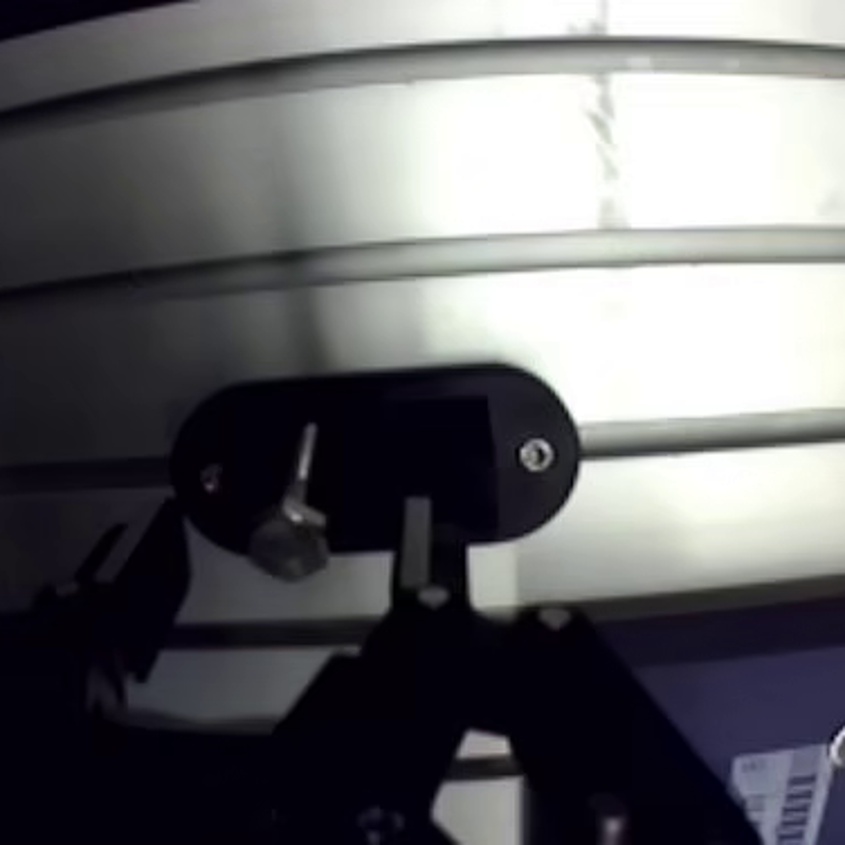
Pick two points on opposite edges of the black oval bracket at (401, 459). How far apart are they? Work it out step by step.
Physical span ~ 10.5 cm
Opposite edges: (171, 475), (579, 447)
Apparent span = sqrt((579 - 171)**2 + (475 - 447)**2) = 409 px
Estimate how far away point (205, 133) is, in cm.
20.3
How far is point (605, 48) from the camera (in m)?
0.199
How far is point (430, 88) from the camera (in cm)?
20.0
